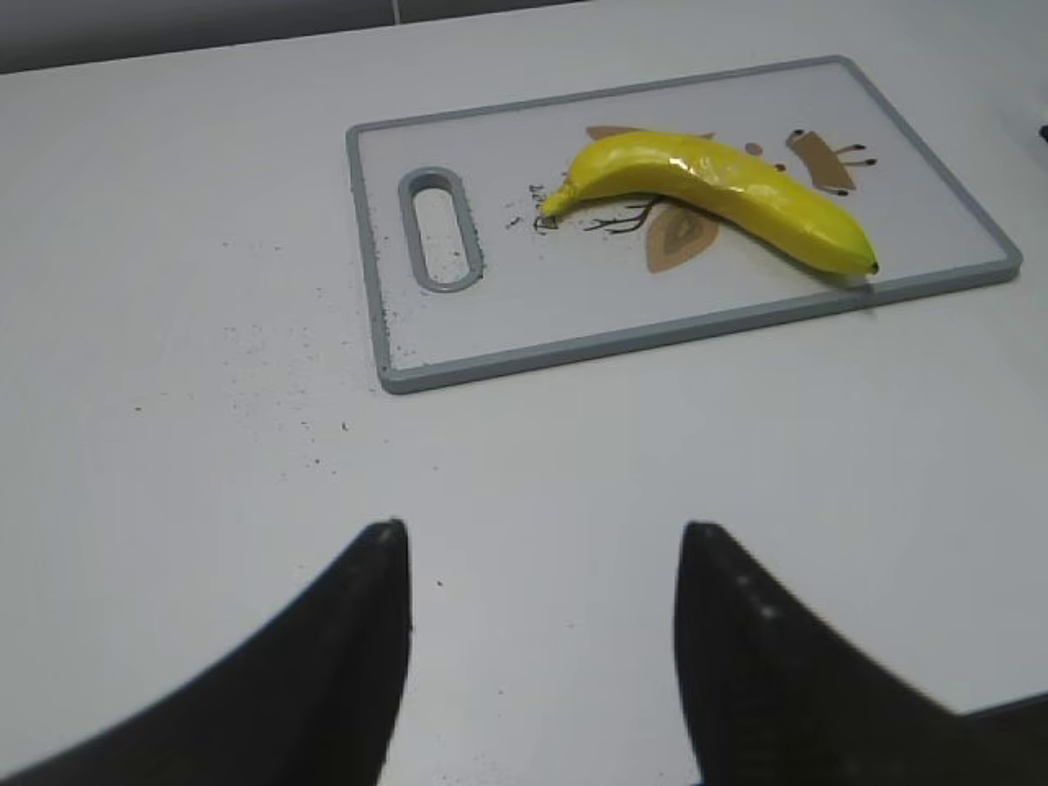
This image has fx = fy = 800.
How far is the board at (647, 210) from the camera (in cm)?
47.6
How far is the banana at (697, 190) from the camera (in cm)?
43.2
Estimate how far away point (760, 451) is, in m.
0.372
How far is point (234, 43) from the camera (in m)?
0.644
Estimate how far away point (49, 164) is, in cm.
52.4
